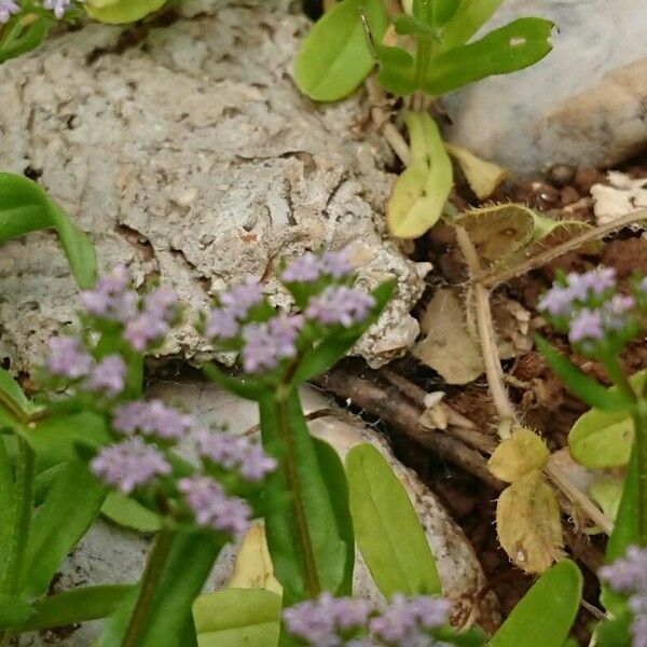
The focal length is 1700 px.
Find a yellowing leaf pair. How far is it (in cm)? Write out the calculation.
Position in the image: (526, 503)
Edges: (517, 430), (536, 572)
Apparent span = √((536 − 517)² + (572 − 430)²) = 143 px
Real span ≈ 2.2 cm
Depth = focal length × real span ÷ apparent span = 1700 × 2.2 ÷ 143 = 26.2 cm
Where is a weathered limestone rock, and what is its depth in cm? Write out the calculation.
Position in the image: (342, 435)
Edges: (99, 522), (462, 532)
Apparent span = √((462 − 99)² + (532 − 522)²) = 363 px
Real span ≈ 5.6 cm
Depth = focal length × real span ÷ apparent span = 1700 × 5.6 ÷ 363 = 26.2 cm
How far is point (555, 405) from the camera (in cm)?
27.8
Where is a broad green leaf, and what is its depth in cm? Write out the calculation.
Position in the image: (301, 506)
Edges: (284, 394), (314, 594)
Apparent span = √((314 − 284)² + (594 − 394)²) = 202 px
Real span ≈ 2.5 cm
Depth = focal length × real span ÷ apparent span = 1700 × 2.5 ÷ 202 = 21.0 cm
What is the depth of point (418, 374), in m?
0.28
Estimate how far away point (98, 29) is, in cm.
29.8
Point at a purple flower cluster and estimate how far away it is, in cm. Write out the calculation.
Position in the image: (366, 619)
Edges: (286, 621), (445, 619)
Apparent span = √((445 − 286)² + (621 − 619)²) = 159 px
Real span ≈ 1.8 cm
Depth = focal length × real span ÷ apparent span = 1700 × 1.8 ÷ 159 = 19.2 cm
